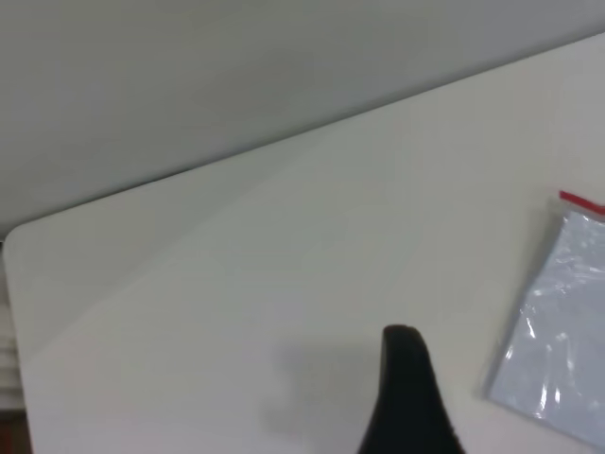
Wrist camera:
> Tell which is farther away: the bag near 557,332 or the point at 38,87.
The bag near 557,332
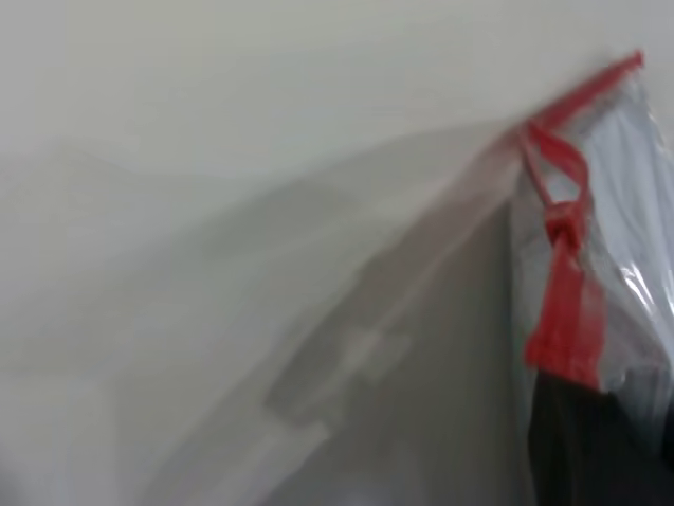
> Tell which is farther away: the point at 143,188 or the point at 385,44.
The point at 385,44
